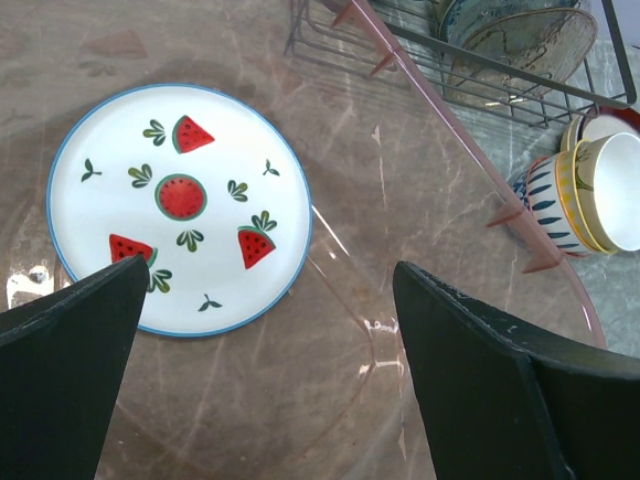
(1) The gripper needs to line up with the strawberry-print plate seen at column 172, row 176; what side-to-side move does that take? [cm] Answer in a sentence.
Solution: Taken left-right from the claw, the strawberry-print plate seen at column 172, row 176 is located 8.8 cm left.
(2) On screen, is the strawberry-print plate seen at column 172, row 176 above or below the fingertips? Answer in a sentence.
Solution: The strawberry-print plate seen at column 172, row 176 appears above the fingertips in the frame.
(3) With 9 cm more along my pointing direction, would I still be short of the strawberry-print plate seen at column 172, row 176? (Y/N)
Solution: Y
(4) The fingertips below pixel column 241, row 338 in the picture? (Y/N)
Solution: N.
